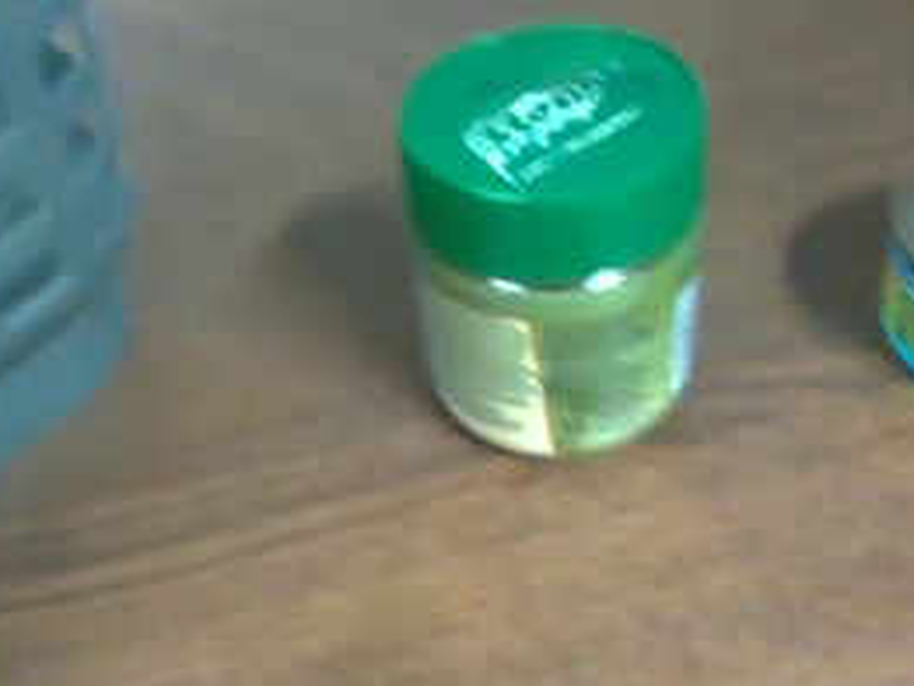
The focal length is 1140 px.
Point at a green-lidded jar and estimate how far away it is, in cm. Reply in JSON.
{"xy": [551, 117], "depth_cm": 24.2}
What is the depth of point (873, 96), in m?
0.373
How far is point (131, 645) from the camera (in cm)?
26.1
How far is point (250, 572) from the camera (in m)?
0.271
